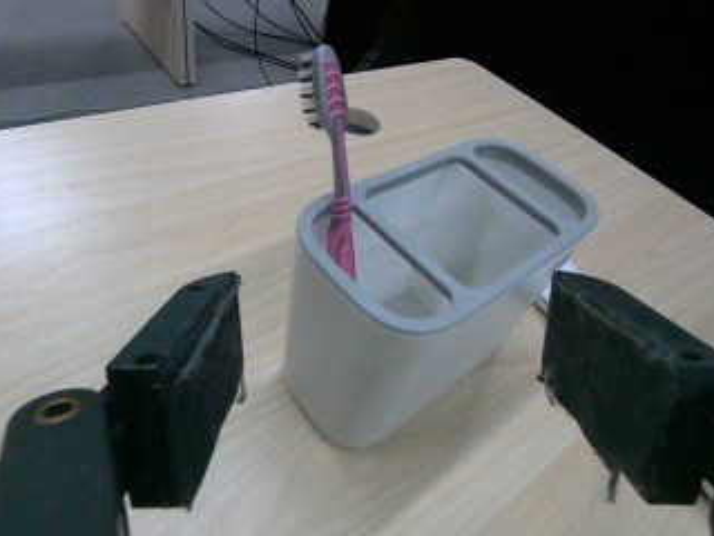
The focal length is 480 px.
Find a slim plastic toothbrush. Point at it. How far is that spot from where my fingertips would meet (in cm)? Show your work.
Where the fingertips would meet: at (400, 295), depth ≈ 11.2 cm
Slim plastic toothbrush: at (320, 72), depth ≈ 17.4 cm
Forward = object depth - fingertip depth = 17.4 - 11.2 = 6.2 cm
Right of the fingertips ≈ -2.3 cm
Down from the fingertips ≈ -7.7 cm
Distance = √(forward² + right² + down²) = √(6.2² + (-2.3)² + (-7.7)²) = 10.1 cm
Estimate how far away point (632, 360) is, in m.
0.073
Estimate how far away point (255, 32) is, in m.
1.861
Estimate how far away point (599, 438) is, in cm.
8.2
